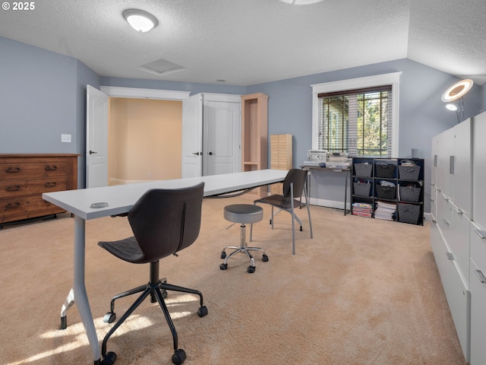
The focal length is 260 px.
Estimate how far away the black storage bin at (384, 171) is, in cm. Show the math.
Opposite edges: (375, 171), (395, 171)
Real size ≈ 31.5 cm
Size in pixels = 395 − 375 = 20 px
Depth = focal length × real size ÷ size in pixels = 260 × 31.5 ÷ 20 = 409.5 cm
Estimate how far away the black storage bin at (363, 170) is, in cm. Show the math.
Opposite edges: (354, 170), (372, 170)
Real size ≈ 28.0 cm
Size in pixels = 372 − 354 = 18 px
Depth = focal length × real size ÷ size in pixels = 260 × 28.0 ÷ 18 = 404.4 cm
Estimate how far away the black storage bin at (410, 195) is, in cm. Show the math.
Opposite edges: (399, 194), (420, 194)
Real size ≈ 30.5 cm
Size in pixels = 420 − 399 = 21 px
Depth = focal length × real size ÷ size in pixels = 260 × 30.5 ÷ 21 = 377.6 cm
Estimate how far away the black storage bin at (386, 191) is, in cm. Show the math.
Opposite edges: (376, 191), (396, 191)
Real size ≈ 31.0 cm
Size in pixels = 396 − 376 = 20 px
Depth = focal length × real size ÷ size in pixels = 260 × 31.0 ÷ 20 = 403.0 cm
